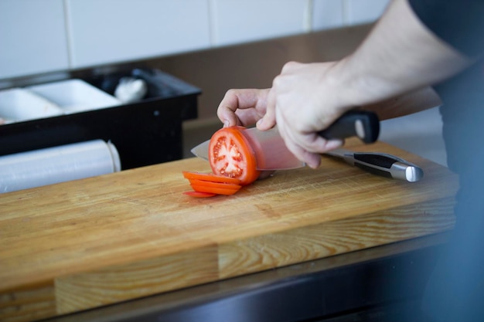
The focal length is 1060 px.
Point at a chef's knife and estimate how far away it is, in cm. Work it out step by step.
Position in the image: (284, 157)
Edges: (193, 154), (379, 124)
Span in pixels = √((379 - 193)² + (154 - 124)²) = 188 px
Real span ≈ 26.3 cm
Distance from the camera = focal length × real span / span in pixels = 1060 × 26.3 / 188 = 148.3 cm
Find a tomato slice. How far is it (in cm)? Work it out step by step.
Position in the image: (210, 177)
Edges: (182, 172), (240, 181)
Span in pixels = √((240 - 182)² + (181 - 172)²) = 59 px
Real span ≈ 8.0 cm
Distance from the camera = focal length × real span / span in pixels = 1060 × 8.0 / 59 = 143.7 cm
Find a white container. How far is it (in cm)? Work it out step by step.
Position in the image: (75, 96)
Edges: (26, 87), (121, 103)
Span in pixels = √((121 - 26)² + (103 - 87)²) = 96 px
Real span ≈ 17.6 cm
Distance from the camera = focal length × real span / span in pixels = 1060 × 17.6 / 96 = 194.3 cm
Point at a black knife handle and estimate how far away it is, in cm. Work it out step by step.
Position in the image: (354, 127)
Edges: (318, 132), (379, 123)
Span in pixels = √((379 - 318)² + (132 - 123)²) = 62 px
Real span ≈ 7.3 cm
Distance from the camera = focal length × real span / span in pixels = 1060 × 7.3 / 62 = 124.8 cm
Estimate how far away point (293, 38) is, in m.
2.230
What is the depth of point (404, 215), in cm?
139.1
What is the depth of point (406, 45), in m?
1.147
